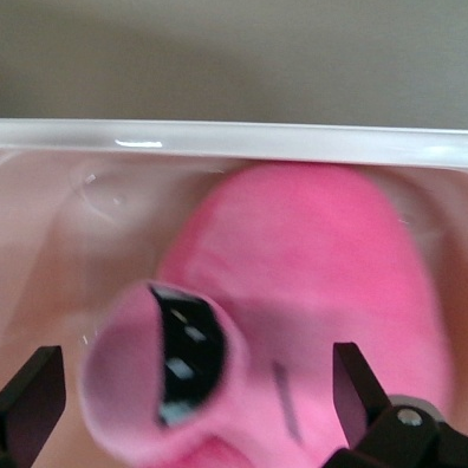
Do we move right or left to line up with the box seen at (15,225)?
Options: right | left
left
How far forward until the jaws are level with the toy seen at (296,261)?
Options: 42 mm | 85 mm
42 mm
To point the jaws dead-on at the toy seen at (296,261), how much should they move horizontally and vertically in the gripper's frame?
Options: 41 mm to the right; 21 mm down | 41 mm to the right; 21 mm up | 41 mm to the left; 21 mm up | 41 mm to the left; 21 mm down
41 mm to the right; 21 mm up
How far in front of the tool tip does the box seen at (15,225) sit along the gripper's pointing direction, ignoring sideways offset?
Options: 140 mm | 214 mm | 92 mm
140 mm
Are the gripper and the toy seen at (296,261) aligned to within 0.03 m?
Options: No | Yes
No
